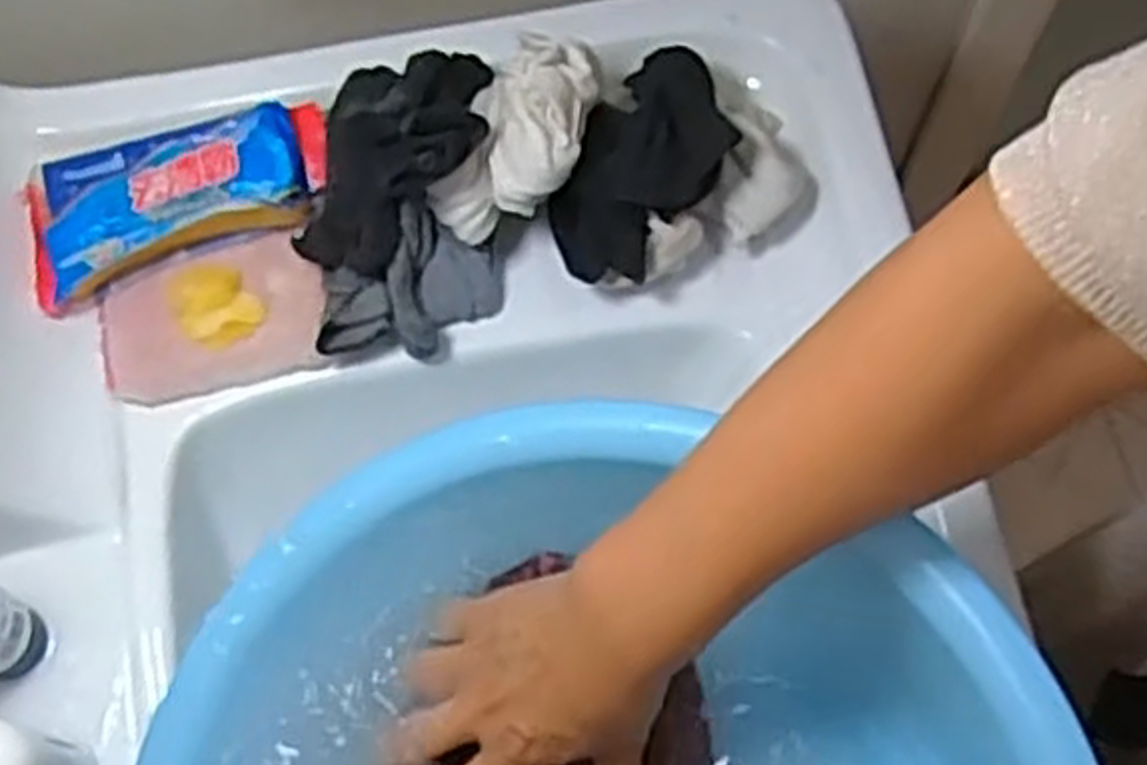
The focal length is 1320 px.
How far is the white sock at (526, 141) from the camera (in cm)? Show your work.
Endpoints: (571, 41), (470, 246)
Physical span: about 10.3 cm
Apparent span = sqrt((571 - 470)^2 + (246 - 41)^2) = 229 px
Distance from the camera = focal length * physical span / apparent span = 1320 * 10.3 / 229 = 59.4 cm
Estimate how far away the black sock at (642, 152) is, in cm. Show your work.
Endpoints: (716, 86), (558, 252)
Physical span: about 10.5 cm
Apparent span = sqrt((716 - 558)^2 + (252 - 86)^2) = 229 px
Distance from the camera = focal length * physical span / apparent span = 1320 * 10.5 / 229 = 60.5 cm
